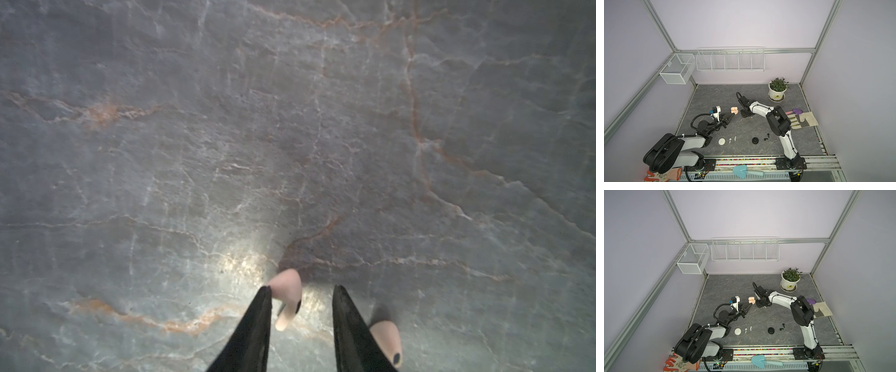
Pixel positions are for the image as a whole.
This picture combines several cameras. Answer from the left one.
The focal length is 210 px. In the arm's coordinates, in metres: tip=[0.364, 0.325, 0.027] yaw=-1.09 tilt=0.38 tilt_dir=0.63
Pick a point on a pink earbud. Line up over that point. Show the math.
Pink earbud: pixel (286, 295)
Where the gripper would land: (302, 291)
Offset right in the picture ≈ -0.007 m
Offset up in the picture ≈ -0.002 m
Picture right, in the arm's axes = (cos(yaw), sin(yaw)) = (cos(-1.09), sin(-1.09)) = (0.462, -0.887)
Picture up, in the arm's axes = (-sin(yaw), cos(yaw)) = (0.887, 0.462)
Move = offset right · picture right + offset up · picture up = -0.007 · (0.462, -0.887) + (-0.002) · (0.887, 0.462) = (-0.005, 0.005) m
Goal = tip + move = (0.364, 0.325) + (-0.005, 0.005) = (0.359, 0.330) m
Length of the move = √((-0.005)² + 0.005²) = 0.007 m
Lined up before the move (within 0.02 m)? 0.007 < 0.02, so yes
